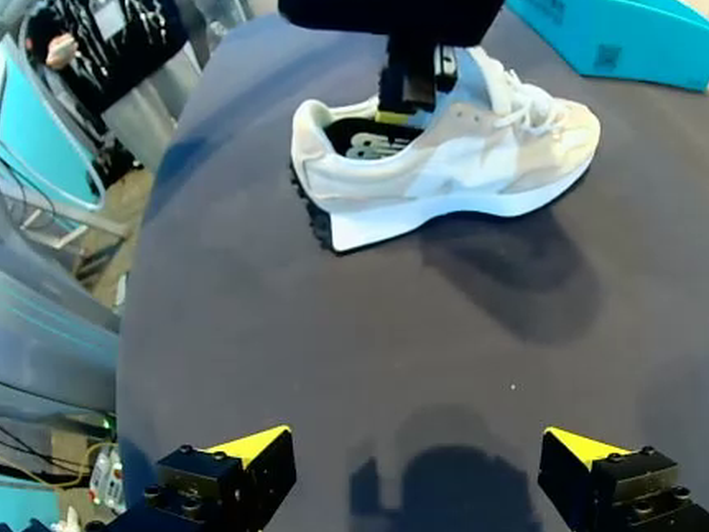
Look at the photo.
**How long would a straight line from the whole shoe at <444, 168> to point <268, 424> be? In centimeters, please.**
23.9 cm

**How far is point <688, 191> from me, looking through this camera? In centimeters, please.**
24.9 cm

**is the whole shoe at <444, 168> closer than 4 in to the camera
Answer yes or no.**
no

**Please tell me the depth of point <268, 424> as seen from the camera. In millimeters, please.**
253 mm

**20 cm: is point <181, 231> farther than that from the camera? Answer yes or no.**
yes

